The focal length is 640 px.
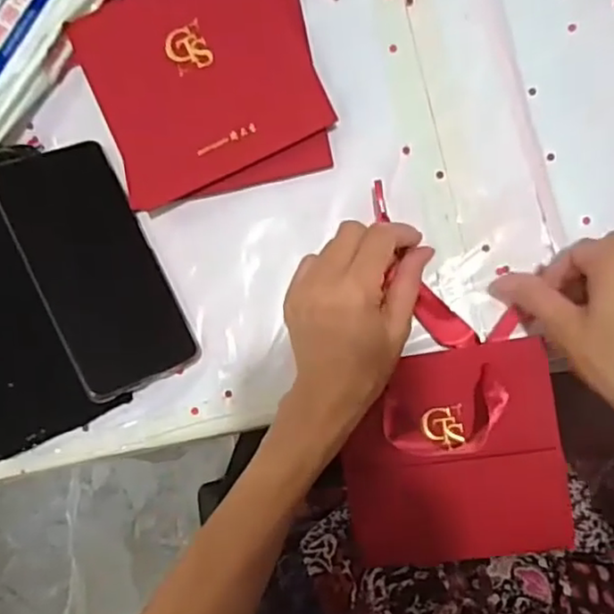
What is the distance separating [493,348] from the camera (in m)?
0.402

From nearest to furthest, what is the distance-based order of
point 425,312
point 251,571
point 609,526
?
point 251,571 < point 425,312 < point 609,526

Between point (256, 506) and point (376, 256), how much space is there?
6.34 inches

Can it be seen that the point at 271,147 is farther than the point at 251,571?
Yes

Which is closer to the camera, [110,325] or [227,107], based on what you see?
[227,107]

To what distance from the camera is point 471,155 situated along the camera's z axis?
17.06 inches

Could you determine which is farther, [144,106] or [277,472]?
[144,106]

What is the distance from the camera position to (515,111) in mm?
432

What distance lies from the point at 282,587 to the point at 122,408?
179 millimetres

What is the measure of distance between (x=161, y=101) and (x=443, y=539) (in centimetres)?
34.5

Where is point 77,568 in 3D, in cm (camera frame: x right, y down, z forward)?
(-45.5, 52.4, 123.2)

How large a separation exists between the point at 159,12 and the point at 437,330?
0.280m

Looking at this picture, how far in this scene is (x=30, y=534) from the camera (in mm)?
1282

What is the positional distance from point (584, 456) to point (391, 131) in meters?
0.295

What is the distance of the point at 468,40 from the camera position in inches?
17.39

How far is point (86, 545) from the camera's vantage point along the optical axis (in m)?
1.244

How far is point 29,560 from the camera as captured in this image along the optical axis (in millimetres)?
1297

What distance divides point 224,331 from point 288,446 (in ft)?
0.352

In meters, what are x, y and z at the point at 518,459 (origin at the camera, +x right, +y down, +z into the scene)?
(0.130, 0.095, 0.381)

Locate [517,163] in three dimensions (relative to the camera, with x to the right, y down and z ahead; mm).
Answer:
(138, -91, 427)

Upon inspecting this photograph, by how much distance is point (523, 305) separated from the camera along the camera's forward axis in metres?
0.394

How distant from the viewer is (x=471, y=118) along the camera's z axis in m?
0.436

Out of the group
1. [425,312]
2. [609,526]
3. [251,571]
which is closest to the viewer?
[251,571]
